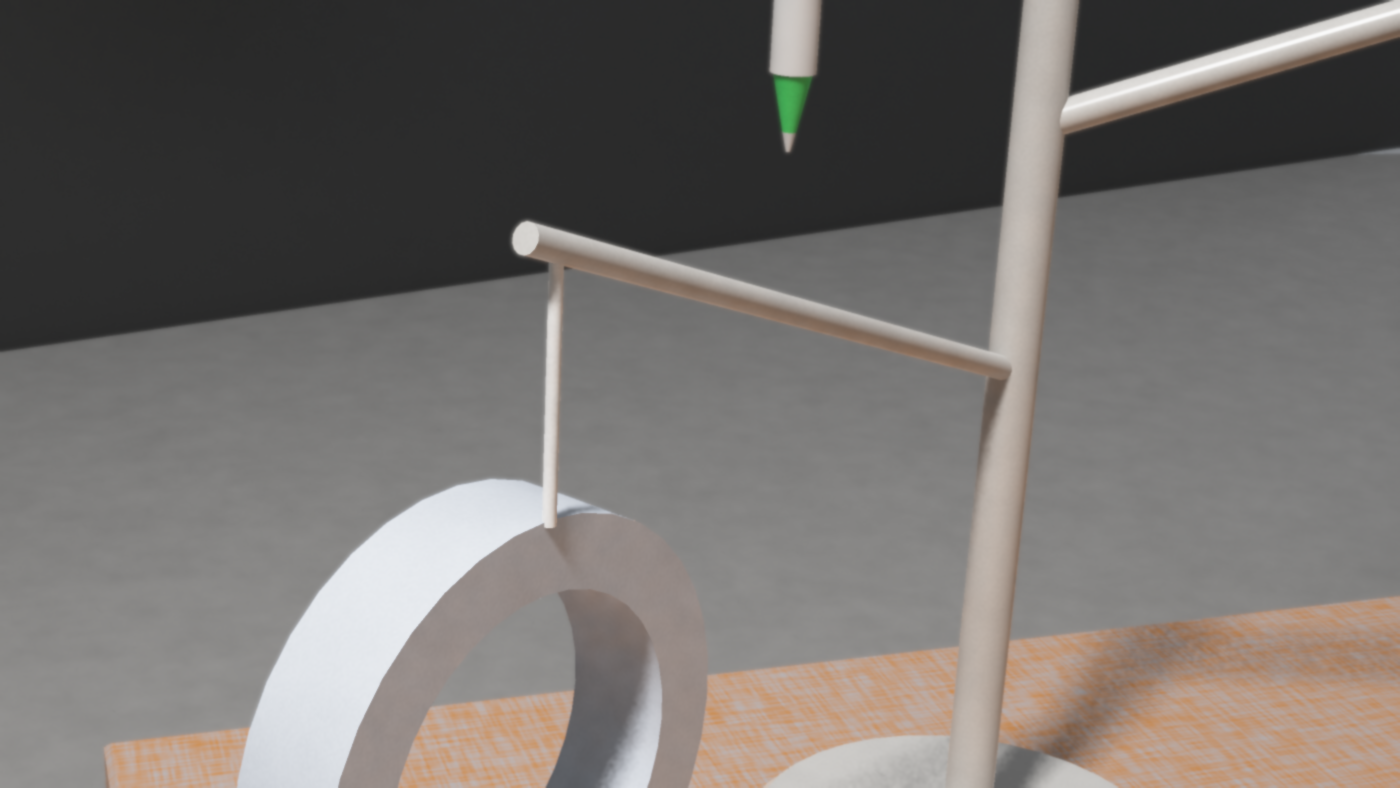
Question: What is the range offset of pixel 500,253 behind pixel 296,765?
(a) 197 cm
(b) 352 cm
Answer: b

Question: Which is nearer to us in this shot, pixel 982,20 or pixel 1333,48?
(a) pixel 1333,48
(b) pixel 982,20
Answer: a

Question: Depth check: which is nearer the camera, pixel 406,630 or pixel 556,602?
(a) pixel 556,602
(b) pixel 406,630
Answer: b

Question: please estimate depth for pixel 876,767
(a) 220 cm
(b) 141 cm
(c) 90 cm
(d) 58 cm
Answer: d

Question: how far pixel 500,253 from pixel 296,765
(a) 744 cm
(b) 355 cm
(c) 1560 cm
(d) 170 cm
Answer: b

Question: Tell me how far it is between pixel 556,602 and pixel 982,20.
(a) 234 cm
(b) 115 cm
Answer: a

